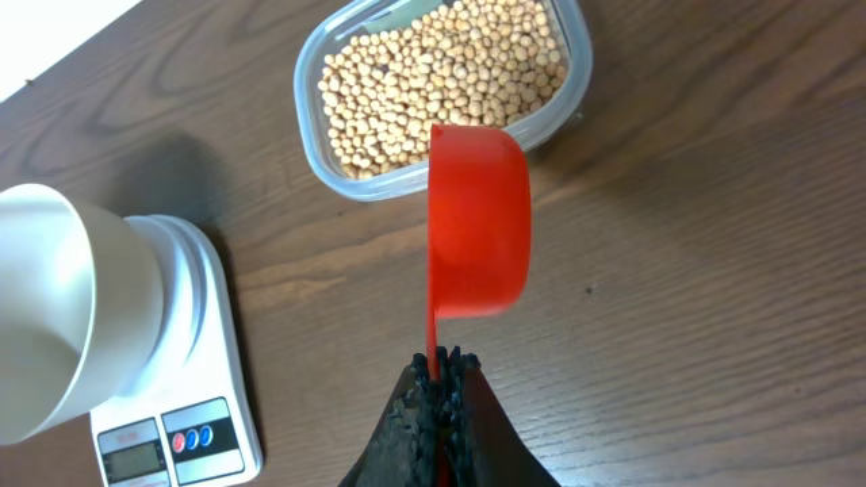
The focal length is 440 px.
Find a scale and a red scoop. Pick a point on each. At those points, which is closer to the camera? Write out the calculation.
Scale: pixel (172, 428), depth ~ 32.8 cm
Red scoop: pixel (479, 217), depth ~ 9.9 cm
Compare the depths: 9.9 < 32.8
Answer: red scoop
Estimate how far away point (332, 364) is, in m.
0.309
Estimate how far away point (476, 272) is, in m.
0.100
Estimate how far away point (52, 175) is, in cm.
45.9
